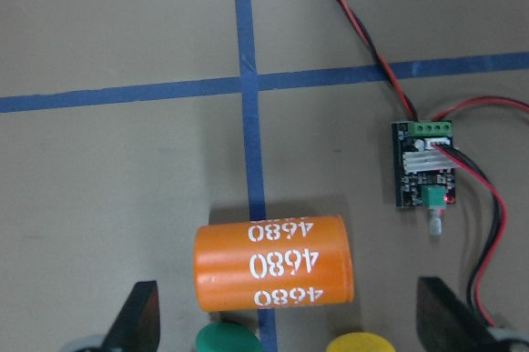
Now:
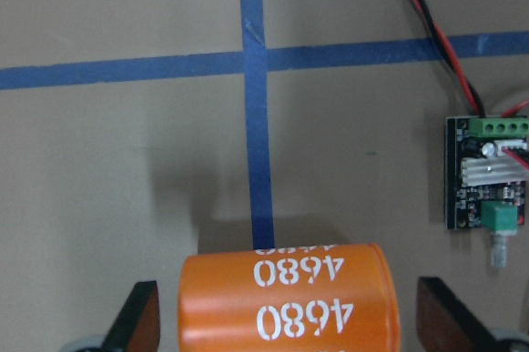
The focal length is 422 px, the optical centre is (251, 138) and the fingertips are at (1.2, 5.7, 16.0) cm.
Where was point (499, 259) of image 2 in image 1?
[435, 228]
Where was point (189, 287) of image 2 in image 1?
[201, 246]
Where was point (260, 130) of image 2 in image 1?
[254, 134]
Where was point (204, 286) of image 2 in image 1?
[212, 242]
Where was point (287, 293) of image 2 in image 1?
[272, 245]
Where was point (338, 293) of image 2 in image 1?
[308, 245]
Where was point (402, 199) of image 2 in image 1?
[362, 185]
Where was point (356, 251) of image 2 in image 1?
[323, 219]
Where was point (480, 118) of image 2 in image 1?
[414, 122]
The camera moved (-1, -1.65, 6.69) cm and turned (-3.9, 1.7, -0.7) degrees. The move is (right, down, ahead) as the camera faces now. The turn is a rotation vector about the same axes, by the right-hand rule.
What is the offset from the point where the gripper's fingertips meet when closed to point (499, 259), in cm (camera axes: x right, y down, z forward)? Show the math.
Match in image 1: (435, 228)
Lens distortion: small
Without the rotation = (435, 228) rotated by (3.9, -1.7, 0.7) degrees = (417, 200)
Shift in x = 417 - 499 = -82 px
Pixels from centre = 417 - 251 = 166 px
Depth = (focal length * move right - pixels from centre * move ahead) / shift = (422 * (-1) - 166 * 6.69) / (-82) = (-422 - 1110.54) / (-82) = -1532.54 / (-82) = 18.7 cm
Right of the camera = (x - centre x) * depth / focal length = (499 - 251) * 18.7 / 422 = 11.0 cm
Down from the camera = (y - centre y) * depth / focal length = (259 - 138) * 18.7 / 422 = 5.4 cm
From the fingertips = (right, down, depth) - fingertips = (11.0, 5.4, 18.7) - (1.2, 5.7, 16.0) = (9.8, -0.3, 2.7) cm
Between the fingers? no
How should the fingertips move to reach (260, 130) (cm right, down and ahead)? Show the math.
Match in image 1: (254, 134)
Lens distortion: small
Without the rotation = (254, 134) rotated by (3.9, -1.7, 0.7) degrees = (242, 105)
Shift in y = 105 - 130 = -25 px
Pixels from centre = 105 - 138 = -33 px
Depth = (focal length * move down - pixels from centre * move ahead) / shift = (422 * (-1.65) - (-33) * 6.69) / (-25) = (-696.3 - (-220.77)) / (-25) = -475.53 / (-25) = 19.0 cm
Right of the camera = (x - centre x) * depth / focal length = (260 - 251) * 19.0 / 422 = 0.4 cm
Down from the camera = (y - centre y) * depth / focal length = (130 - 138) * 19.0 / 422 = -0.4 cm
From the fingertips = (right, down, depth) - fingertips = (0.4, -0.4, 19.0) - (1.2, 5.7, 16.0) = (-0.8, -6.1, 3.0) cm
Between the fingers? no
